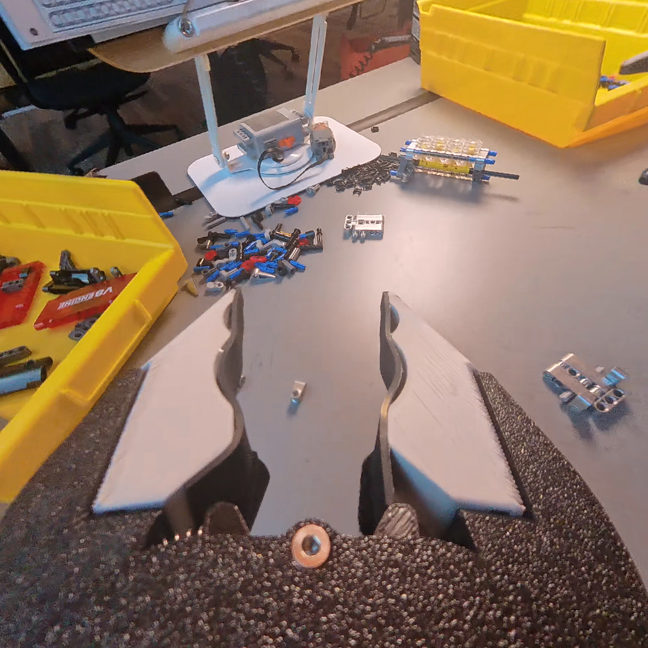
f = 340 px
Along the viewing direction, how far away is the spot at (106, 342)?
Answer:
About 23.3 cm.
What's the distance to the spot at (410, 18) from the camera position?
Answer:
189.2 cm.
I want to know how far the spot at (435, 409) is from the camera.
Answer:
The depth is 8.1 cm.
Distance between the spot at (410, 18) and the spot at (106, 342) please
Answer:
Straight line: 243.2 cm.
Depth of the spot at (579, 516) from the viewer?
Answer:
6.0 cm.
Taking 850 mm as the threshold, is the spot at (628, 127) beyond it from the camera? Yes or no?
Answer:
no
